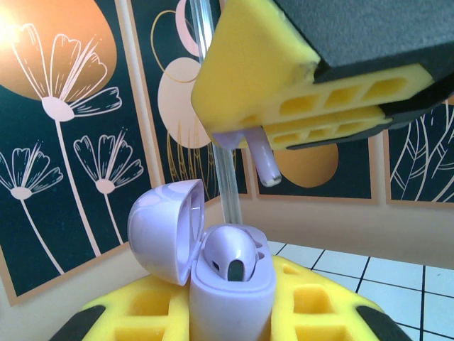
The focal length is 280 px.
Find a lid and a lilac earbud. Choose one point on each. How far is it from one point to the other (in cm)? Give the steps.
Lid: pixel (166, 222), depth ≈ 6.3 cm
Lilac earbud: pixel (230, 253), depth ≈ 6.2 cm
Gap across the image ≈ 1.6 cm
Depth gap = 6.3 − 6.2 = 0.1 cm
Total distance = √(gap across the image² + depth gap²) = √(1.6² + 0.1²) = 1.6 cm
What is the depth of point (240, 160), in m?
0.864
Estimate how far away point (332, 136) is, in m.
0.111
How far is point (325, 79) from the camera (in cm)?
6.5
